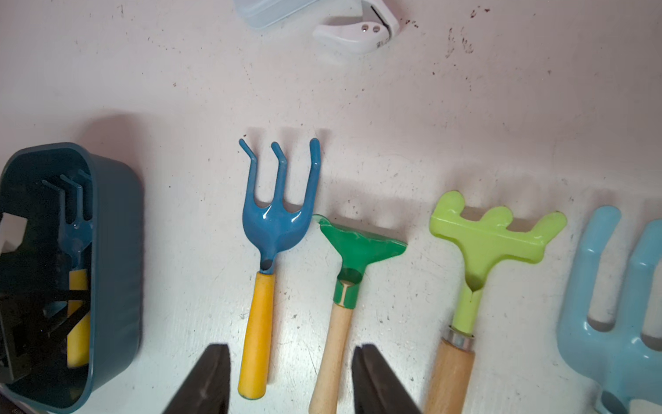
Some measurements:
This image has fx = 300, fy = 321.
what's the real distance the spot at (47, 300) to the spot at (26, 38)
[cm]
approximately 38.5 cm

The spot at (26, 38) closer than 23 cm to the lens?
no

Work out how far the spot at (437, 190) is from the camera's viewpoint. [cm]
approximately 24.6 cm

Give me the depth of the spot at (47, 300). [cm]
approximately 26.7 cm

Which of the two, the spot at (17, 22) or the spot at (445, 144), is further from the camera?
the spot at (17, 22)

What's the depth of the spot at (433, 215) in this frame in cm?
approximately 23.6 cm

